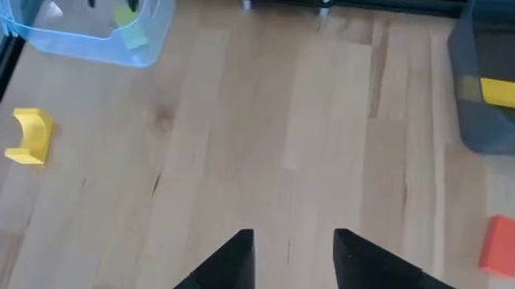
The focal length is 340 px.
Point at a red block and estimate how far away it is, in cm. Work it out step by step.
Position in the image: (501, 245)
Edges: (495, 275), (508, 218)
Size in pixels = sqrt((508 - 495)^2 + (275 - 218)^2) = 58 px
True size ≈ 6.4 cm
Distance from the camera = focal length * true size / size in pixels = 340 * 6.4 / 58 = 37.5 cm
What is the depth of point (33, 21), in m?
0.477
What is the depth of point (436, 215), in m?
0.383
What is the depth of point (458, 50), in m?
0.411
